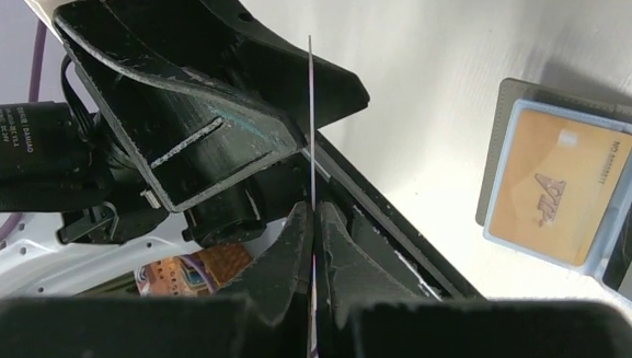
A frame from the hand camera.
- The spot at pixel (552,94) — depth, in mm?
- 246 mm
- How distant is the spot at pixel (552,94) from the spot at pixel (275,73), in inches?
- 5.8 in
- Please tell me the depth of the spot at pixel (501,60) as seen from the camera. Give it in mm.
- 289 mm
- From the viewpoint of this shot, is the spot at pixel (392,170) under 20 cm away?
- nope
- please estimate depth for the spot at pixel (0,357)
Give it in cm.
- 3.2 cm
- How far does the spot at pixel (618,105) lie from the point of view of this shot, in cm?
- 23.1 cm
